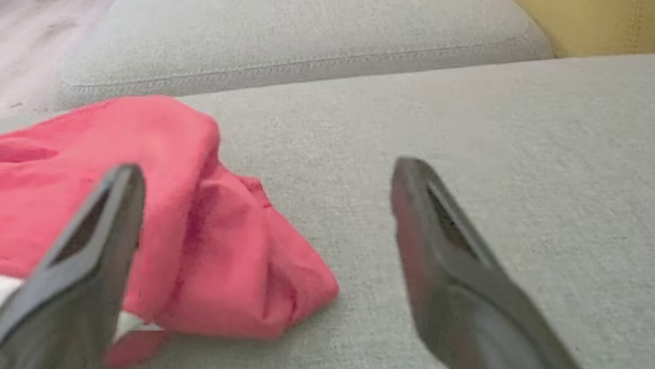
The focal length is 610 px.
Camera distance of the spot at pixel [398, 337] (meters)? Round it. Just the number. 0.24
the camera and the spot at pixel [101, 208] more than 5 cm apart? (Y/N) Y
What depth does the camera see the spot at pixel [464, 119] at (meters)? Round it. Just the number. 0.39
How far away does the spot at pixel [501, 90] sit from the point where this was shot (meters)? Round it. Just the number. 0.42
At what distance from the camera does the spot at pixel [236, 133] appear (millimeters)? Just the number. 386
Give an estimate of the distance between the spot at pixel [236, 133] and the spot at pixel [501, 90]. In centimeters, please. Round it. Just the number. 18
